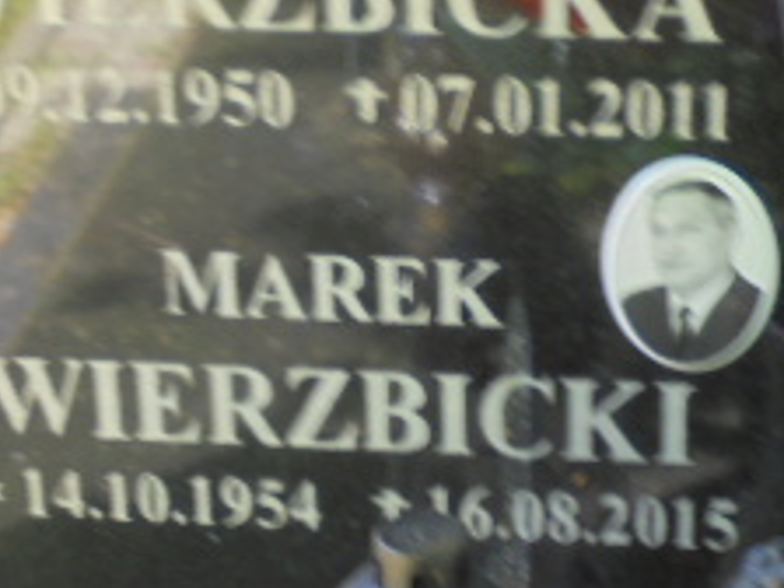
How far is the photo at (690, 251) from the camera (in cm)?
118.0
